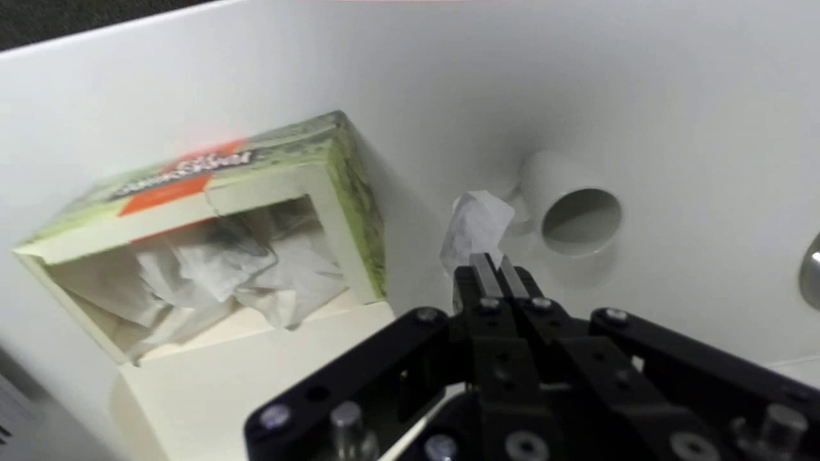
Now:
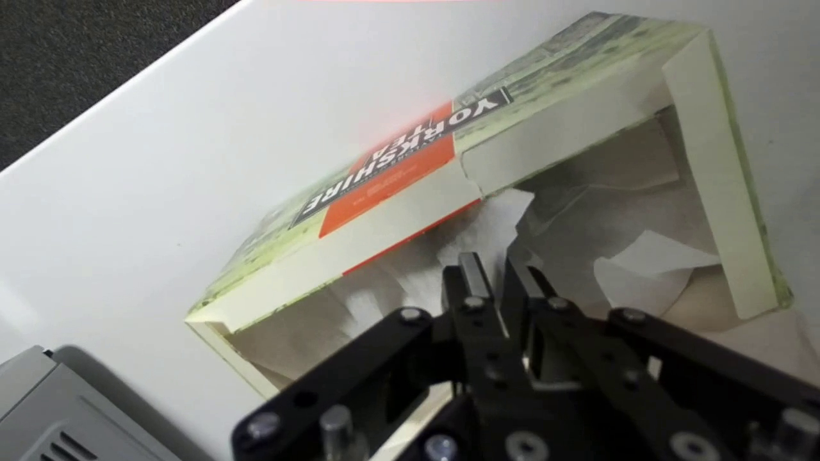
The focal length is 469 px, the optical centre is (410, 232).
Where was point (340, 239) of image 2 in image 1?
[130, 221]
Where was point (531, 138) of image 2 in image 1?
[245, 191]
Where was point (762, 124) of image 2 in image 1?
[435, 197]
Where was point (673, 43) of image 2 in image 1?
[316, 164]
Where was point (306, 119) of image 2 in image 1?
[139, 124]
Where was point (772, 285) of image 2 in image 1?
[372, 289]
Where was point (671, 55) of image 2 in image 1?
[313, 169]
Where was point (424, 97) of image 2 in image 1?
[227, 131]
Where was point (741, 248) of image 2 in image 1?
[354, 267]
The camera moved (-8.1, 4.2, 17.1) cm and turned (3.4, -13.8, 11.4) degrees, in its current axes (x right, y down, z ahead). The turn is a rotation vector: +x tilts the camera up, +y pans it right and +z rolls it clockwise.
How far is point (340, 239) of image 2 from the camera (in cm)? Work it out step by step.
Match in image 1: (130, 221)
Lens distortion: small
Corrected for the turn = (130, 221) rotated by (-3.4, 13.8, -11.4) degrees = (271, 288)
Shift in x = 271 - 340 = -69 px
Pixels from centre = 271 - 410 = -139 px
Depth = (focal length × move right - pixels from centre × move ahead) / shift = (469 × (-8.1) - (-139) × 17.1) / (-69) = (-3798.9 - (-2376.9)) / (-69) = -1422 / (-69) = 20.6 cm
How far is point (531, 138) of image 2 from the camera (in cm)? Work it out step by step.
Match in image 1: (245, 191)
Lens distortion: small
Corrected for the turn = (245, 191) rotated by (-3.4, 13.8, -11.4) degrees = (362, 241)
Shift in x = 362 - 531 = -169 px
Pixels from centre = 362 - 410 = -48 px
Depth = (focal length × move right - pixels from centre × move ahead) / shift = (469 × (-8.1) - (-48) × 17.1) / (-169) = (-3798.9 - (-820.8)) / (-169) = -2978.1 / (-169) = 17.6 cm
